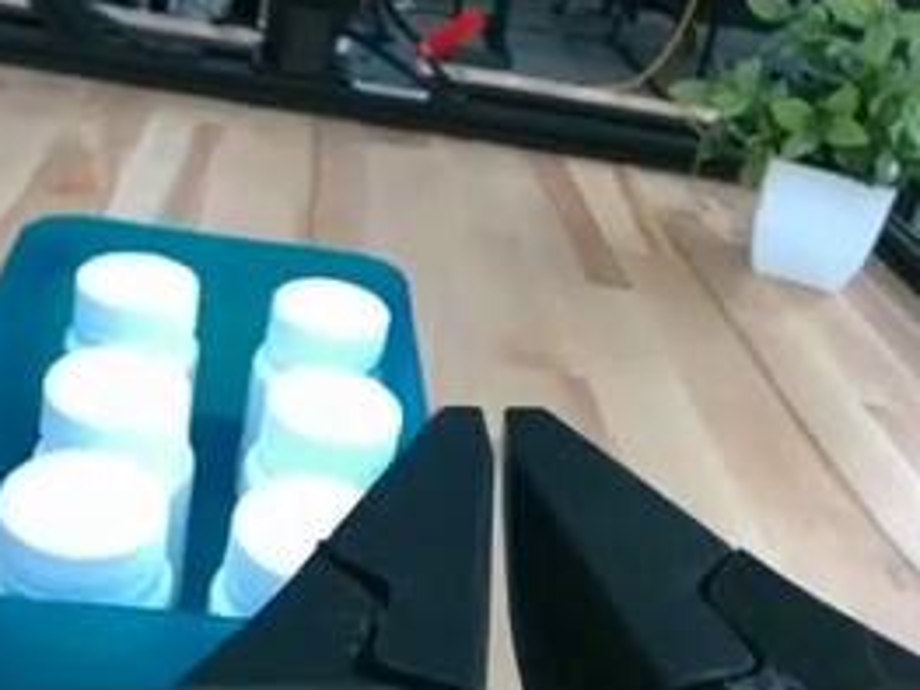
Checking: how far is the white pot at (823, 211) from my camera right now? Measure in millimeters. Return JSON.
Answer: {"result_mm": 589}
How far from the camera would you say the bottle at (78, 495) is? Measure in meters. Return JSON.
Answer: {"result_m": 0.230}
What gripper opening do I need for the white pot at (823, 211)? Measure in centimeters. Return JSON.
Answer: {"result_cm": 6.1}
